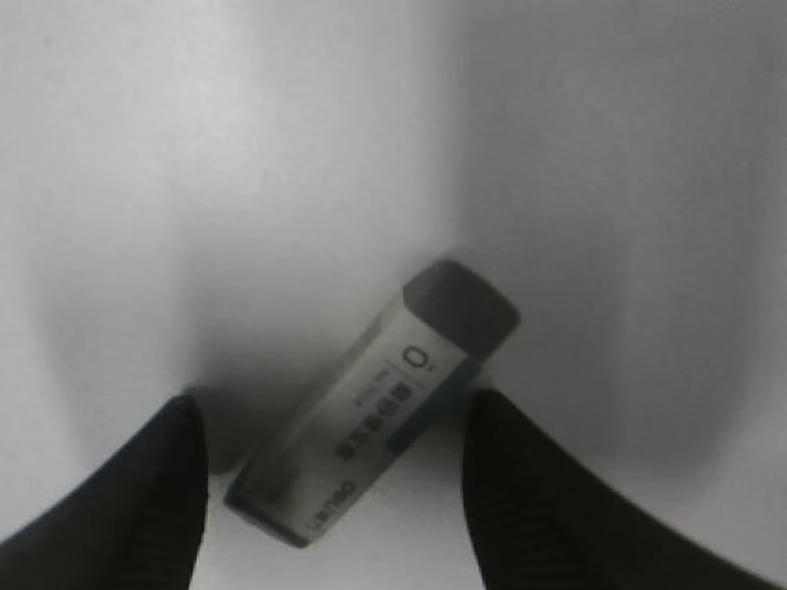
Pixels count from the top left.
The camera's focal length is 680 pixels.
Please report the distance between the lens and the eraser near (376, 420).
The camera is 0.112 m from the eraser near (376, 420).
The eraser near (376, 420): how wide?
Somewhere near 0.018 m.
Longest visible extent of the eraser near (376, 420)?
My estimate is 0.058 m.
